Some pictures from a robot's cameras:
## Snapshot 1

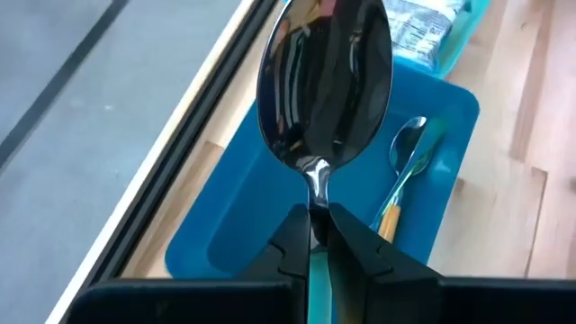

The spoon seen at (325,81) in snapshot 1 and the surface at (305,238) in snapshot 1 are 51 mm apart.
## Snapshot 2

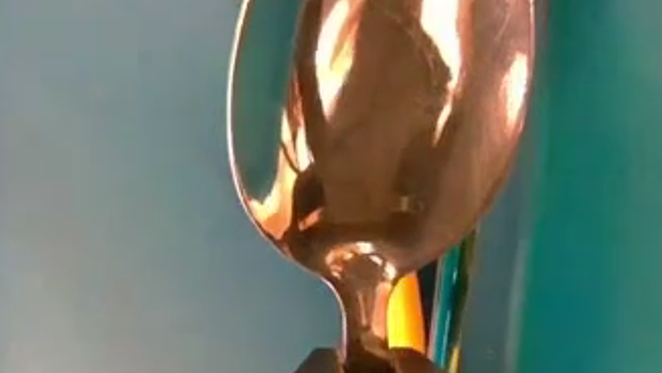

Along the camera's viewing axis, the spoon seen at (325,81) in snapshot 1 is 96 mm out.
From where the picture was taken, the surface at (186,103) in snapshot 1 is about 322 mm away.
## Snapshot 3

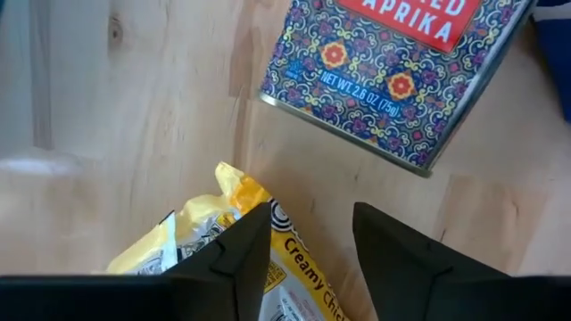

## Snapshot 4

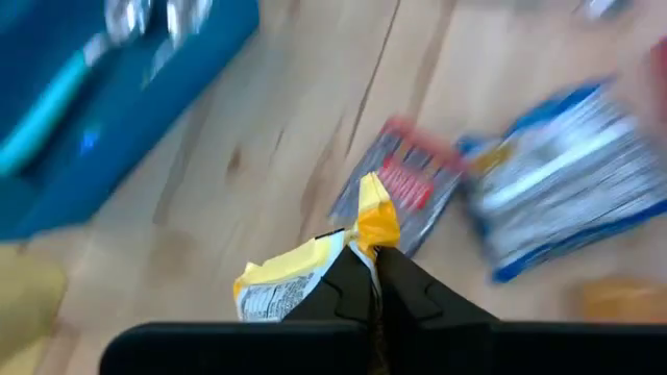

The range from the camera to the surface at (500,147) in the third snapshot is 128 mm.
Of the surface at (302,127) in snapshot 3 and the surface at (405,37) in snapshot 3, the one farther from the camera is the surface at (302,127) in snapshot 3.
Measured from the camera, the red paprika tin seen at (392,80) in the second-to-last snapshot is 87 mm away.
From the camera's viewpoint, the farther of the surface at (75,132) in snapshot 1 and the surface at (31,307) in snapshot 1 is the surface at (75,132) in snapshot 1.
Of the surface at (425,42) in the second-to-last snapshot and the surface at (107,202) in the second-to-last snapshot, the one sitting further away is the surface at (107,202) in the second-to-last snapshot.
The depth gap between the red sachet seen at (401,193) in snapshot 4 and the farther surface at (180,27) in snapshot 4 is 45 mm.
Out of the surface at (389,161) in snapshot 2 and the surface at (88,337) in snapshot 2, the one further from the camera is the surface at (88,337) in snapshot 2.
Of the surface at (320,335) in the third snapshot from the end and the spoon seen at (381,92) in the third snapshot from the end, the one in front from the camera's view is the spoon seen at (381,92) in the third snapshot from the end.
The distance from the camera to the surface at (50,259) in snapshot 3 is 177 mm.
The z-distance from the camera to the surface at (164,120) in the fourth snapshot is 258 mm.
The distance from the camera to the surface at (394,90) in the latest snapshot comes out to 270 mm.
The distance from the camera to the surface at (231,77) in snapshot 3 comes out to 139 mm.
